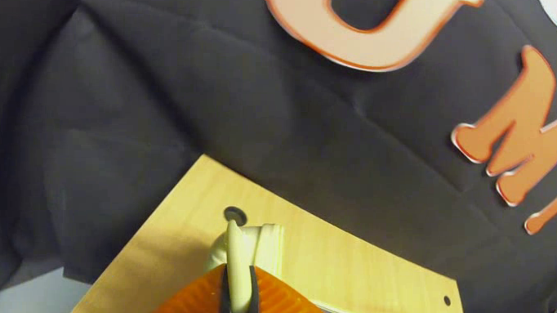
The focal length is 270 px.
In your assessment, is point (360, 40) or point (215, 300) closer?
point (215, 300)

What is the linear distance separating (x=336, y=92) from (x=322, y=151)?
5.31 inches

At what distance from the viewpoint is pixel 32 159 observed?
47.3cm

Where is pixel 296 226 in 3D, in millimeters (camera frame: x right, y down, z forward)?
(45, 181, 578)

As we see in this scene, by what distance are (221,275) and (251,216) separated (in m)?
0.439

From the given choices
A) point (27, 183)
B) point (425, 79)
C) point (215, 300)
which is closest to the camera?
point (215, 300)

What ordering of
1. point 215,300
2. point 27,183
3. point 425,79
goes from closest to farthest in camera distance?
point 215,300 < point 425,79 < point 27,183

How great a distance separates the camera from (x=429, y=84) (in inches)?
13.78

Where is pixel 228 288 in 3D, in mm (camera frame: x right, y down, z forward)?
(-21, 68, 103)

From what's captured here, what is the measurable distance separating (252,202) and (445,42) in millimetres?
523

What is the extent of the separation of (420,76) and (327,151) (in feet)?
0.781

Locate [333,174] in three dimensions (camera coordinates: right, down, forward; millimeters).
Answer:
(112, 41, 517)

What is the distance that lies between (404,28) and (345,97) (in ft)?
0.561

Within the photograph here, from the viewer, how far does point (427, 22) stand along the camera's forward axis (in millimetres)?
293

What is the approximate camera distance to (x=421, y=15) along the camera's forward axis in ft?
0.959

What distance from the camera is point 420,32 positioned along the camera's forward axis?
12.10 inches

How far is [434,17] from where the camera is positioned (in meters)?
0.284

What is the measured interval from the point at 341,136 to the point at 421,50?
0.743 ft

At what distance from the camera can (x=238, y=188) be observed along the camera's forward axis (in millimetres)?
595

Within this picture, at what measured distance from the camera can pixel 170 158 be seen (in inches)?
24.06

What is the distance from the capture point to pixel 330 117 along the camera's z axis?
1.516 feet

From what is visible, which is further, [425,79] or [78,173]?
[78,173]

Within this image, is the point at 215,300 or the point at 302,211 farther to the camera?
the point at 302,211
